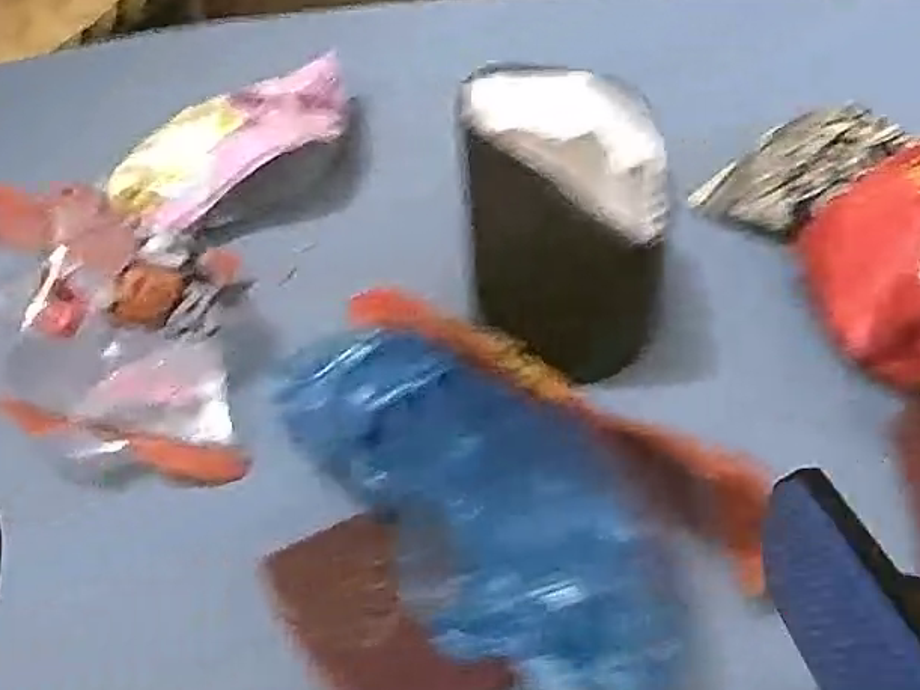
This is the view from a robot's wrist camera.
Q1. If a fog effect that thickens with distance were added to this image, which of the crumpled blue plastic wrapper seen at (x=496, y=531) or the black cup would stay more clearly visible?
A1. the crumpled blue plastic wrapper

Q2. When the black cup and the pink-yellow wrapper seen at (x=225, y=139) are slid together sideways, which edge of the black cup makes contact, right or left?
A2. left

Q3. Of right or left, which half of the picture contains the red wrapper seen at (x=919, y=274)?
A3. right

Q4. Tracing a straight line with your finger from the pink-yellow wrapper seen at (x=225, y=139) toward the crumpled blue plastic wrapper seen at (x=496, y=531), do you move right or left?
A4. right

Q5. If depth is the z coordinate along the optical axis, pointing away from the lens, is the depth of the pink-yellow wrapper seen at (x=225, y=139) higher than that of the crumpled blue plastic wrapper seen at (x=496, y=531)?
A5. yes

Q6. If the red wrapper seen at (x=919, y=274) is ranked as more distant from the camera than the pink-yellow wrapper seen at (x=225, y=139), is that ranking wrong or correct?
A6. wrong

